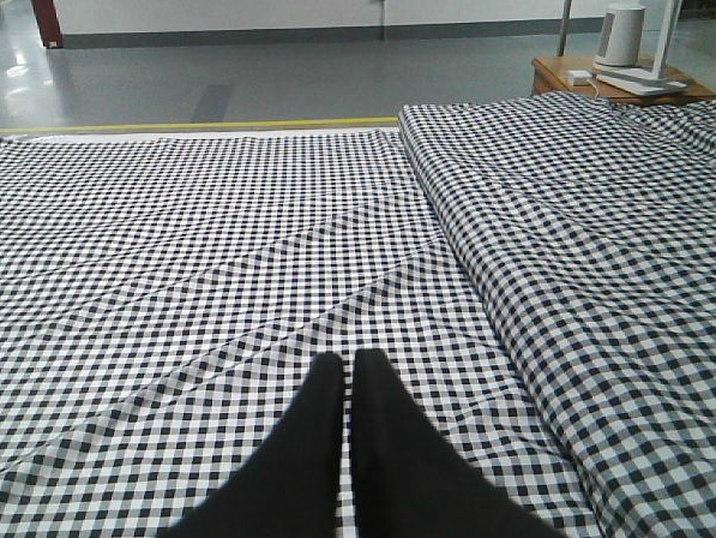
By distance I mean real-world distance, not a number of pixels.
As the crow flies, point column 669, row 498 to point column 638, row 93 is 143.5 cm.
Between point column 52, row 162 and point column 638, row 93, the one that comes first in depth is point column 52, row 162.
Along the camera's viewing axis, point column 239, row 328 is 82.8 cm out.
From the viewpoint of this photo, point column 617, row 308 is 70.8 cm away.
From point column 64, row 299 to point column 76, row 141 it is 72.3 cm.
